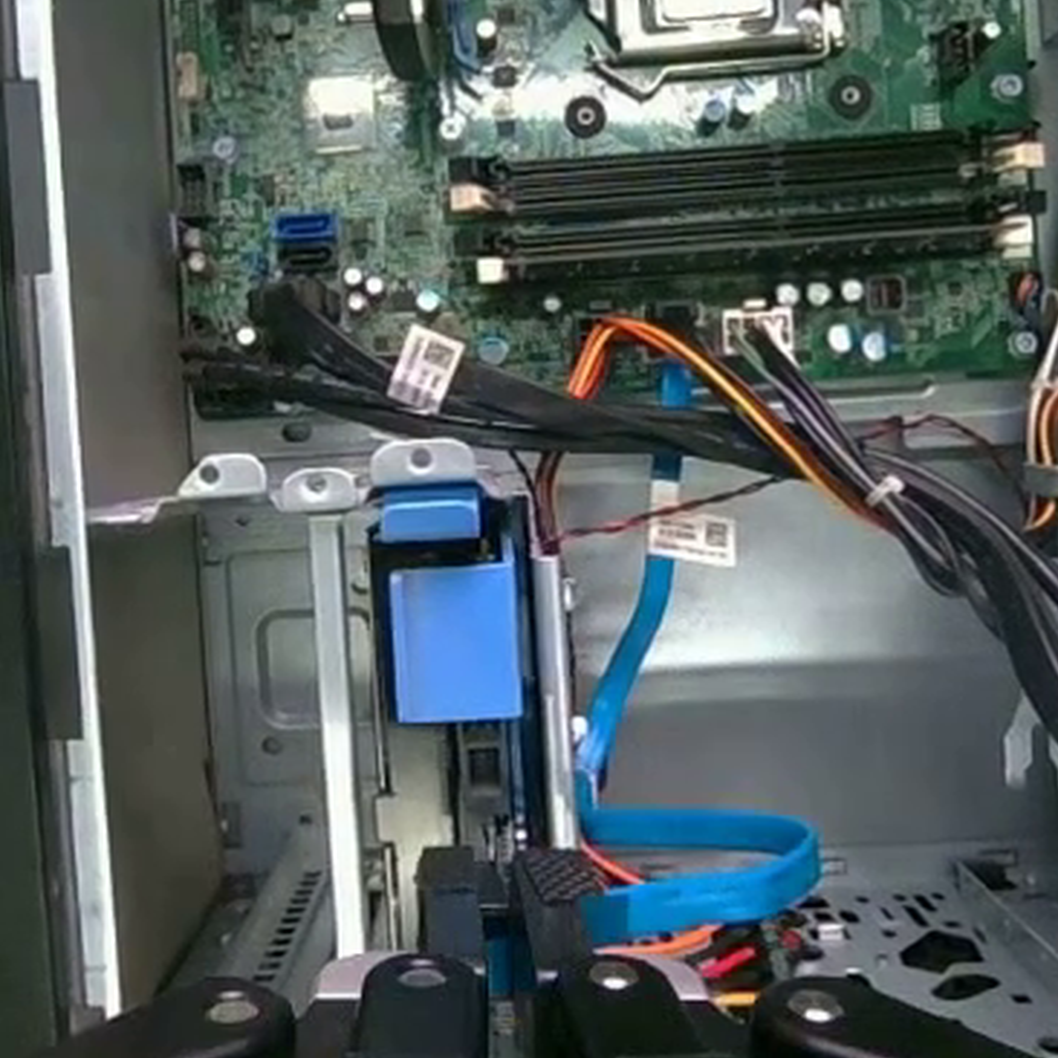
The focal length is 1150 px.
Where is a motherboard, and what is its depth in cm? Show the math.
Pixel: (562, 39)
Edge pixels: (171, 66), (1027, 66)
Size in pixels = 1027 − 171 = 856 px
Real size ≈ 24.6 cm
Depth = focal length × real size ÷ size in pixels = 1150 × 24.6 ÷ 856 = 33.0 cm
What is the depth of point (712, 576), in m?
0.348
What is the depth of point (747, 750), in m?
0.347
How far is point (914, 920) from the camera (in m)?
0.316
